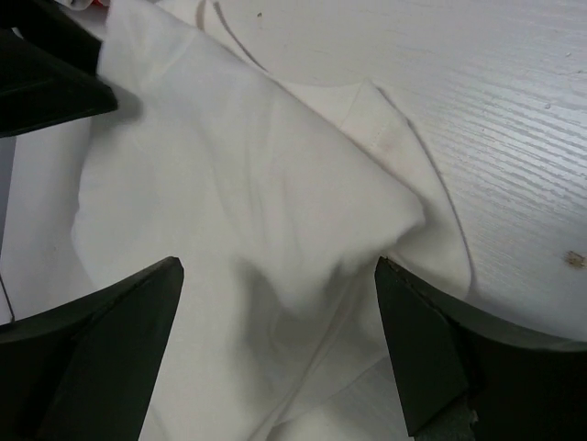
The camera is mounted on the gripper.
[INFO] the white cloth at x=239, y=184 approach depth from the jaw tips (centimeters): 6.7
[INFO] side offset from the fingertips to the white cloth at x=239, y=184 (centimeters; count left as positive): 2.5
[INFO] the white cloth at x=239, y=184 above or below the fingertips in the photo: above
